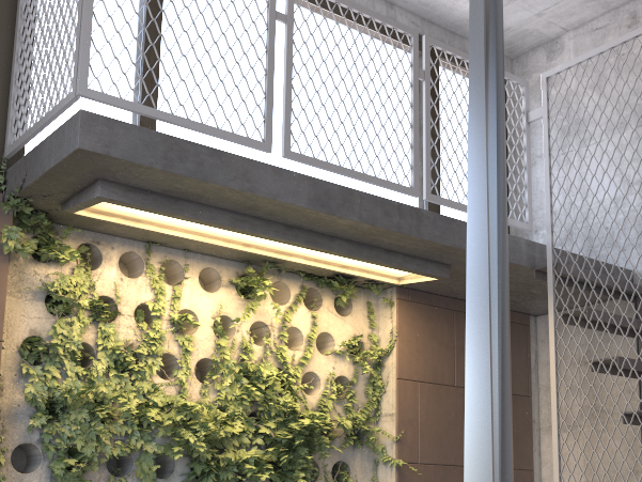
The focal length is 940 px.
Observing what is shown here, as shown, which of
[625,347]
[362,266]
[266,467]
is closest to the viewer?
[266,467]

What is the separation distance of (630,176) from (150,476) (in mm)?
3593

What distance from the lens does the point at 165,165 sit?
4.04 meters

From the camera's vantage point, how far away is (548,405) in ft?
20.5

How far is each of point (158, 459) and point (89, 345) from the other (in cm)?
73

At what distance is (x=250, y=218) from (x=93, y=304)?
918 millimetres

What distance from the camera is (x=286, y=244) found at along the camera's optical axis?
4.72 metres

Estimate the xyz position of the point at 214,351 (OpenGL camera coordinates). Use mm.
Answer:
(-577, -600, -5109)

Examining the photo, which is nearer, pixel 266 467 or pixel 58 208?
pixel 58 208

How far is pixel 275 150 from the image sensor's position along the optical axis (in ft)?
18.7

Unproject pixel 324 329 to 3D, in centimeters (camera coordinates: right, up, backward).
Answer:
(2, -53, -558)

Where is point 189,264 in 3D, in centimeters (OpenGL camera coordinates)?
(-70, -13, -515)

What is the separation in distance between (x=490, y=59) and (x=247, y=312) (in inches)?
141

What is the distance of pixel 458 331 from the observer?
19.6ft

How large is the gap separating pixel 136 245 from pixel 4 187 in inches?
29.2

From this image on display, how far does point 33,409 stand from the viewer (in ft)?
14.6

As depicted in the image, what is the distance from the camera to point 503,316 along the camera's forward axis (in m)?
1.61

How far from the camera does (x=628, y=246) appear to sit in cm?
598

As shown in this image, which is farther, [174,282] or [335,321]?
[335,321]

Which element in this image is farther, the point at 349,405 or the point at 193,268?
the point at 349,405

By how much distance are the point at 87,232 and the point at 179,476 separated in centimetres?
132

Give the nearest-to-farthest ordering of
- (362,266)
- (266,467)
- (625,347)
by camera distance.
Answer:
(266,467)
(362,266)
(625,347)

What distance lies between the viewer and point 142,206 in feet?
13.9
